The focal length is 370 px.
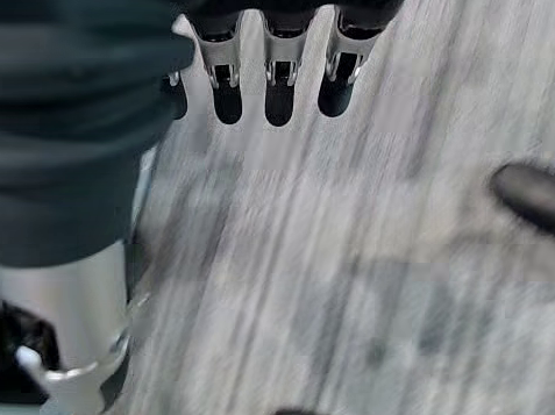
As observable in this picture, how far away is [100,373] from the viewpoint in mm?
79

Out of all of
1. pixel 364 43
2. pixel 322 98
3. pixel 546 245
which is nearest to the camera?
pixel 364 43

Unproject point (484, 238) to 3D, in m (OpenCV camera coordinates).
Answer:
(0.231, 0.035, 0.437)

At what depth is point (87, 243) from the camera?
5.8cm

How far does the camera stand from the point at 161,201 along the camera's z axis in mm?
519

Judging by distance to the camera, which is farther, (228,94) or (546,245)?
(546,245)

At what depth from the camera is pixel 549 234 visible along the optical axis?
42.2cm

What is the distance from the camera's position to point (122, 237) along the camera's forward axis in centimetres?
6.5

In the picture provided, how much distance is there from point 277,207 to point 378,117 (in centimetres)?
16.8

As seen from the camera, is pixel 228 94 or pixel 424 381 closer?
pixel 228 94

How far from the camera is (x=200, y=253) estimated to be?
507 millimetres

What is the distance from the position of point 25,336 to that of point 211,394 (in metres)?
0.48

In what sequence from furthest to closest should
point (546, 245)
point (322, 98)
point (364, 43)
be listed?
point (546, 245) → point (322, 98) → point (364, 43)

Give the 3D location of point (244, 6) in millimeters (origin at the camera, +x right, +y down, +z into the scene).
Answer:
(-7, -40, 73)

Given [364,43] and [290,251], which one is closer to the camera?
[364,43]

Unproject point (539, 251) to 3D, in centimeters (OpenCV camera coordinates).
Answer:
(28.2, 4.8, 42.6)

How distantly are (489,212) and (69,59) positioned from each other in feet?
1.56

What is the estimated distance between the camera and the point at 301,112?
1.611 feet

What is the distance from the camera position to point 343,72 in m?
0.15

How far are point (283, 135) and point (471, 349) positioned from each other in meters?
0.33

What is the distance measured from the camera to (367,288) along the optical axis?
0.45 m

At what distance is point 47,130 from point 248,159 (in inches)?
18.20
